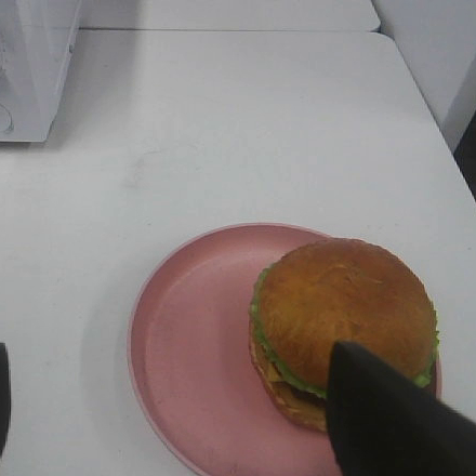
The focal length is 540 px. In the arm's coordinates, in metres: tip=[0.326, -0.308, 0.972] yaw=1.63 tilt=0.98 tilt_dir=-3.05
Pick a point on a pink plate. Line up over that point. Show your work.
Pink plate: pixel (192, 369)
Going straight down, the gripper lands: below the image
Offset right in the image ~ 0.008 m
Offset up in the image ~ 0.100 m
Image right, in the arm's axes = (cos(yaw), sin(yaw)) = (cos(1.63), sin(1.63)) = (-0.059, 0.998)
Image up, in the arm's axes = (-sin(yaw), cos(yaw)) = (-0.998, -0.059)
Move = offset right * image right + offset up * image up = 0.008 * (-0.059, 0.998) + 0.100 * (-0.998, -0.059) = (-0.100, 0.002) m
New position = tip + move = (0.326, -0.308) + (-0.100, 0.002) = (0.226, -0.306) m
Distance to move = sqrt((-0.100)**2 + 0.002**2) = 0.100 m
Lined up before the move (within 0.02 m)? 0.100 >= 0.02, so no
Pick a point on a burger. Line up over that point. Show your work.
Burger: pixel (343, 308)
Going straight down, the gripper lands: below the image
Offset right in the image ~ 0.093 m
Offset up in the image ~ 0.099 m
Image right, in the arm's axes = (cos(yaw), sin(yaw)) = (cos(1.63), sin(1.63)) = (-0.059, 0.998)
Image up, in the arm's axes = (-sin(yaw), cos(yaw)) = (-0.998, -0.059)
Move = offset right * image right + offset up * image up = 0.093 * (-0.059, 0.998) + 0.099 * (-0.998, -0.059) = (-0.104, 0.087) m
New position = tip + move = (0.326, -0.308) + (-0.104, 0.087) = (0.222, -0.221) m
Distance to move = sqrt((-0.104)**2 + 0.087**2) = 0.136 m
Lined up before the move (within 0.02 m)? 0.136 >= 0.02, so no
